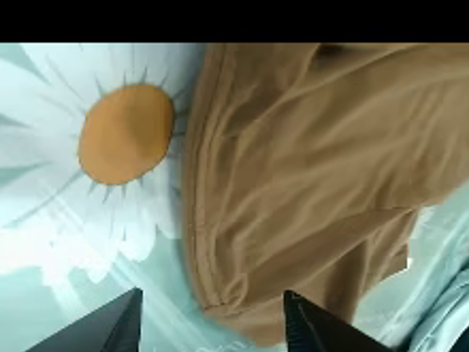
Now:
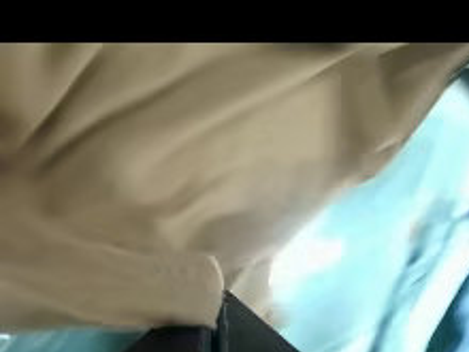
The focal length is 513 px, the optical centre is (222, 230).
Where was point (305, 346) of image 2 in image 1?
[381, 306]
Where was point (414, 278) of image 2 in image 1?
[467, 280]
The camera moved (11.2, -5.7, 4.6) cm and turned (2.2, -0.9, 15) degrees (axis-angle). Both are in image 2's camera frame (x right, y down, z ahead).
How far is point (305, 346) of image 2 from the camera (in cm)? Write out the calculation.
Match in image 1: (381, 306)
Lens distortion: small
Without the rotation = (381, 306) rotated by (-2.2, 0.9, -15) degrees = (408, 281)
Shift in x = 408 - 305 = 103 px
Pixels from centre = 408 - 222 = 186 px
Depth = (focal length · move right - pixels from centre · move ahead) / shift = (513 · 11.2 - 186 · 4.6) / 103 = (5745.6 - 855.6) / 103 = 4890 / 103 = 47.5 cm
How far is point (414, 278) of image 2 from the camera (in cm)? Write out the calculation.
Match in image 1: (467, 280)
Lens distortion: small
Without the rotation = (467, 280) rotated by (-2.2, 0.9, -15) degrees = (485, 233)
Shift in x = 485 - 414 = 71 px
Pixels from centre = 485 - 222 = 263 px
Depth = (focal length · move right - pixels from centre · move ahead) / shift = (513 · 11.2 - 263 · 4.6) / 71 = (5745.6 - 1209.8) / 71 = 4535.8 / 71 = 63.9 cm
